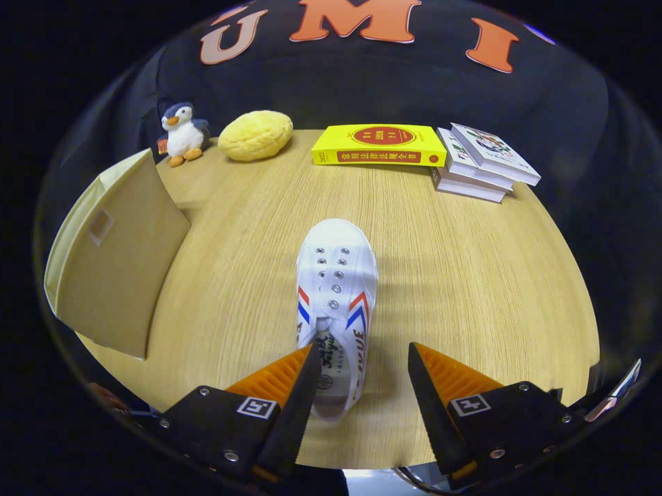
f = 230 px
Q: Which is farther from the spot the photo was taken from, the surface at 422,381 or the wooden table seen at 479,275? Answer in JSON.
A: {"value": "wooden table seen at 479,275"}
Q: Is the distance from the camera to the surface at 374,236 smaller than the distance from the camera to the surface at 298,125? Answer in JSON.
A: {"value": true}
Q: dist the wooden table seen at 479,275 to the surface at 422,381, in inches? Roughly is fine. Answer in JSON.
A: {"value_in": 9}
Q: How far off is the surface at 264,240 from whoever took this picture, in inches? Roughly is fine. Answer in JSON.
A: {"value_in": 13}
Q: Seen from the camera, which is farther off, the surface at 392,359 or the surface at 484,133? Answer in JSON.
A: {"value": "surface at 484,133"}
